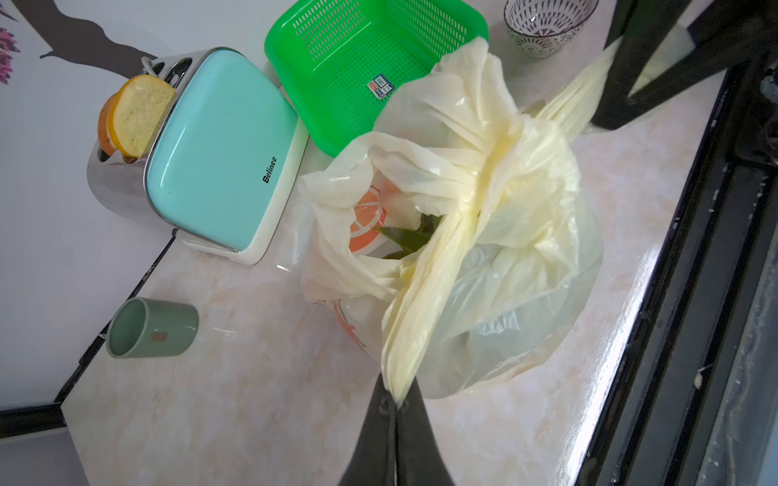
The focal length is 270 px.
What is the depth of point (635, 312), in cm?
27.9
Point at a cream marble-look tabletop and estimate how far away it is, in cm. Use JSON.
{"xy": [253, 378], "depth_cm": 38.8}
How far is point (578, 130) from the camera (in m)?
0.132
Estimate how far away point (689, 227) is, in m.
0.285
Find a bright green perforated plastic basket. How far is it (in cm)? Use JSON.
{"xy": [371, 62], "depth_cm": 52.5}
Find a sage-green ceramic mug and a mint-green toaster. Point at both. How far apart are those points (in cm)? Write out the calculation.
Sage-green ceramic mug: pixel (151, 327), depth ≈ 38.7 cm
Mint-green toaster: pixel (219, 151), depth ≈ 36.1 cm
Offset in the image plane ≈ 25.4 cm
Depth offset = 38.7 - 36.1 = 2.6 cm
Straight-line distance = sqrt(offset in the image plane^2 + depth offset^2) = sqrt(25.4^2 + 2.6^2) = 25.5 cm
